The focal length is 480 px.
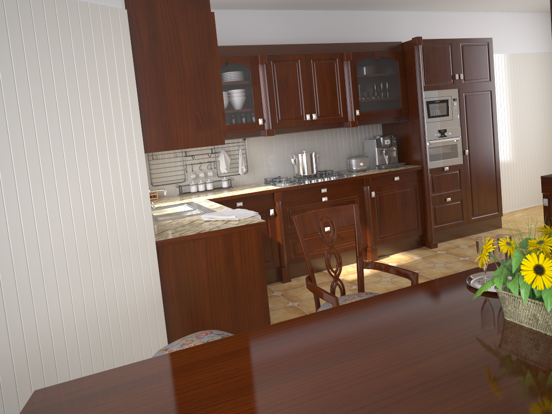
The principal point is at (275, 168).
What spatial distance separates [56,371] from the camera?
1.90 meters

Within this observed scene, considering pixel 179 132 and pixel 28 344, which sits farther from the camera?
pixel 179 132

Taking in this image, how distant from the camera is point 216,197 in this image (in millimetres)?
3835

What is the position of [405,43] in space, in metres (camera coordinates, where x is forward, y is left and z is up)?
(4.64, -1.26, 1.22)

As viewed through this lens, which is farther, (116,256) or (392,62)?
(392,62)

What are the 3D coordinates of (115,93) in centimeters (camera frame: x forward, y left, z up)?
(218, 73, 34)

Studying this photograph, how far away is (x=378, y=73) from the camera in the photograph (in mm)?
4550

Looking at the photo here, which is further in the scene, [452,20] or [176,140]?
[452,20]

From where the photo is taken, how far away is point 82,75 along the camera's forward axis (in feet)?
6.70

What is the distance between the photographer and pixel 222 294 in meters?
2.56

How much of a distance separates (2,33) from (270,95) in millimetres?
2528

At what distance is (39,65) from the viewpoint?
6.19ft

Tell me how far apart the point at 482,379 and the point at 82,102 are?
1788mm

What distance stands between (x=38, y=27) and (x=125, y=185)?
76 cm

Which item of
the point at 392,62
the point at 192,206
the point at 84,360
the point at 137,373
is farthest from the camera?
the point at 392,62

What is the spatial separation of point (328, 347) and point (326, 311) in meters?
0.23

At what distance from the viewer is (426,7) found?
16.8 feet

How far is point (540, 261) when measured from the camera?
1.11 meters

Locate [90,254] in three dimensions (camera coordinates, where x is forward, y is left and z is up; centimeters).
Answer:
(204, 80, -37)

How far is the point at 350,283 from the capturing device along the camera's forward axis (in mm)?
3886

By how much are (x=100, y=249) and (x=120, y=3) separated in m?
1.14

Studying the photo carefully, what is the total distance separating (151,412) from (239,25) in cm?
392

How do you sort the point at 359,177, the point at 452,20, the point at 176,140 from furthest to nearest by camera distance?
the point at 452,20 → the point at 359,177 → the point at 176,140
